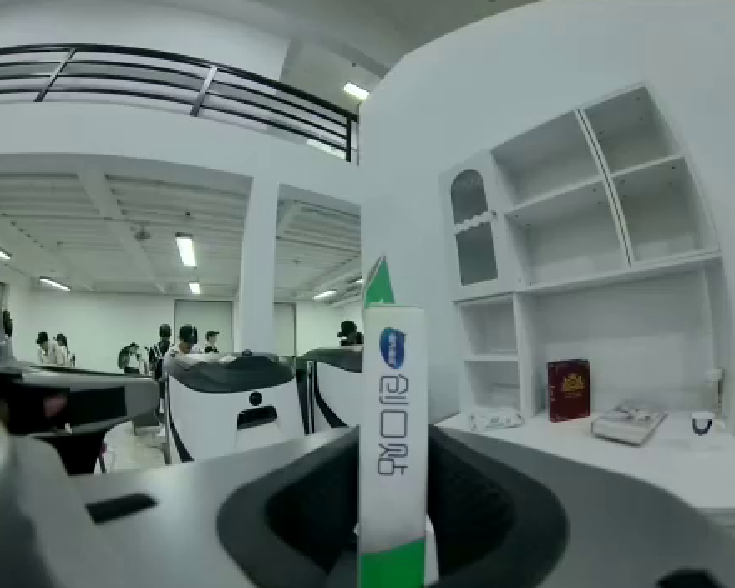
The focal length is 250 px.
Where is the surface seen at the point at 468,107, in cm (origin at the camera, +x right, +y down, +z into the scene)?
(61.4, -119.8, 132.2)

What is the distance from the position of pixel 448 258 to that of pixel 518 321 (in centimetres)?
44.3

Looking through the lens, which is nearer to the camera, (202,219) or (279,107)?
(279,107)

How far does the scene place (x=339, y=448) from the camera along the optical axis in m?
0.081

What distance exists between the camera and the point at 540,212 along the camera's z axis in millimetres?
876

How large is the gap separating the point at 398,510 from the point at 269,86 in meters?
3.406

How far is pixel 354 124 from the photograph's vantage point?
287.3 centimetres

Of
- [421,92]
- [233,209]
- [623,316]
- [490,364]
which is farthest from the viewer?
[233,209]

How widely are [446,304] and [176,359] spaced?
1412mm

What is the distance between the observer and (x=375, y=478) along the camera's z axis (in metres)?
0.079

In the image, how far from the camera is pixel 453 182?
1.139 metres

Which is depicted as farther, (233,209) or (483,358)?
(233,209)

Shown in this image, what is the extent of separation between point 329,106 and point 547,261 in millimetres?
3029

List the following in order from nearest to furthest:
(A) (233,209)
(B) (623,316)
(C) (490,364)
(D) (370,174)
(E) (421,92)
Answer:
(B) (623,316) < (C) (490,364) < (E) (421,92) < (D) (370,174) < (A) (233,209)

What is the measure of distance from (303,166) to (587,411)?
2608mm

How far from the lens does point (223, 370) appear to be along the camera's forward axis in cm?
89.6

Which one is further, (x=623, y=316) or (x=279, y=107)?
(x=279, y=107)

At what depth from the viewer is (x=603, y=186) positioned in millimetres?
596

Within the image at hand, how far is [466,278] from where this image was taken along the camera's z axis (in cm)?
104.9

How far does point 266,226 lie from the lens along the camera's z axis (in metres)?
1.906

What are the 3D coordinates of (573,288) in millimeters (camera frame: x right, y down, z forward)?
(812, -28, 810)

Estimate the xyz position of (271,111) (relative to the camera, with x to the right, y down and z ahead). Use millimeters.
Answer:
(-1017, -1863, 2225)

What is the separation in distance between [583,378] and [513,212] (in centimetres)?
71.7
